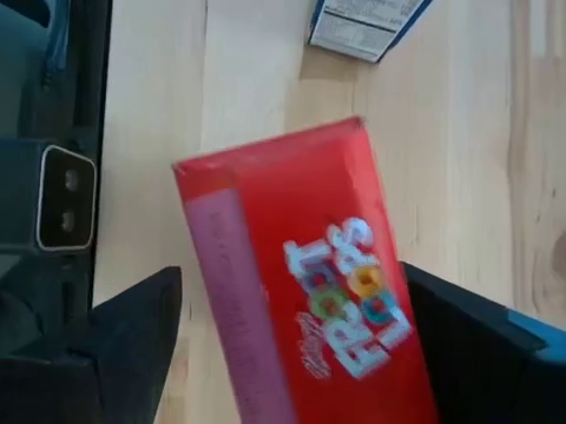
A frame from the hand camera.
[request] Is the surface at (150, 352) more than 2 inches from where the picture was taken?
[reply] yes
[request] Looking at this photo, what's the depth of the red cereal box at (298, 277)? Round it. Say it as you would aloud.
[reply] three inches
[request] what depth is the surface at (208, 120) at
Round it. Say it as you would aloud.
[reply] eight inches
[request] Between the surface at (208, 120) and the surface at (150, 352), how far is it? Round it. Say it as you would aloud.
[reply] six inches
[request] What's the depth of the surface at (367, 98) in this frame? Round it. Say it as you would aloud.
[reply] eight inches
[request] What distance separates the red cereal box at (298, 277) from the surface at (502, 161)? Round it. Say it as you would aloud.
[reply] seven inches
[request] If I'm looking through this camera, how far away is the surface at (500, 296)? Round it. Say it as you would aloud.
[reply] eight inches
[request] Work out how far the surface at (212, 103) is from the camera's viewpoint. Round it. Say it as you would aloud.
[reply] eight inches
